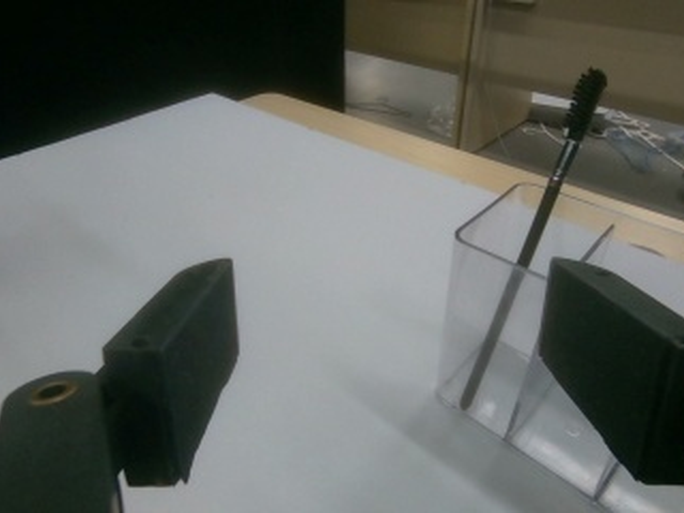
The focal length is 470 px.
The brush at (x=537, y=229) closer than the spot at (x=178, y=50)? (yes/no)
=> Yes
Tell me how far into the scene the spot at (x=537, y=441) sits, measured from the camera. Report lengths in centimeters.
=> It's roughly 20.1 centimeters from the lens.
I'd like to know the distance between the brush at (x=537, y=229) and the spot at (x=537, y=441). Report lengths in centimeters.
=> They're about 9.2 centimeters apart.
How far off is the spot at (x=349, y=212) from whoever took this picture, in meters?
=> I'd estimate 0.385 meters.
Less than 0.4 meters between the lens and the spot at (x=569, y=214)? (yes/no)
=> Yes
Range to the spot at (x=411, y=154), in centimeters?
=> 51.1 centimeters, roughly.
